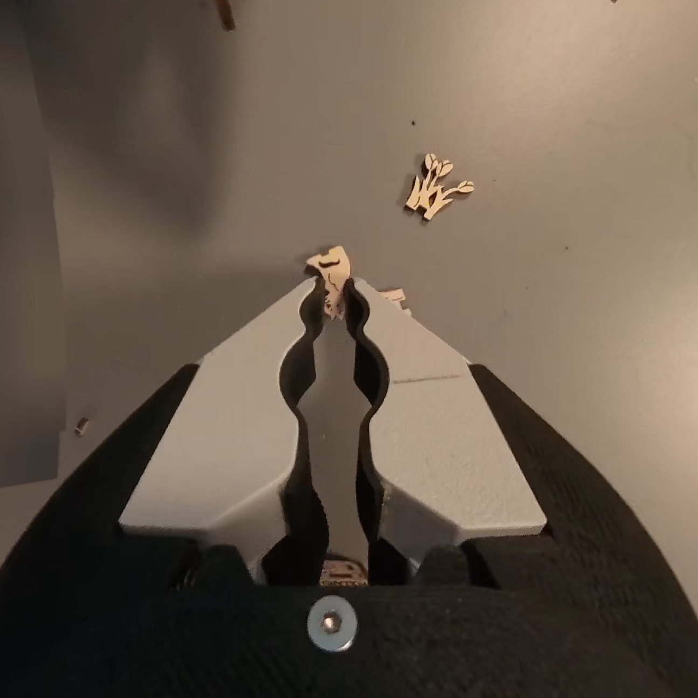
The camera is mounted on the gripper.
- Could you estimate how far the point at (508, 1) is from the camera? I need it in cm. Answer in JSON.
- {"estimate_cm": 13.8}
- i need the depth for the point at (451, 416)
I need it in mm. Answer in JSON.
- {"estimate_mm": 84}
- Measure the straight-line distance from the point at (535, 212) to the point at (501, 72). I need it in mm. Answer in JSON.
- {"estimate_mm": 48}
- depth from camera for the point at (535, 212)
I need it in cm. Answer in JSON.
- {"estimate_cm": 14.6}
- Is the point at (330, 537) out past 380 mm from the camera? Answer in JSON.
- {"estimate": false}
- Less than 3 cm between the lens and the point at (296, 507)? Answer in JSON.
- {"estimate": false}
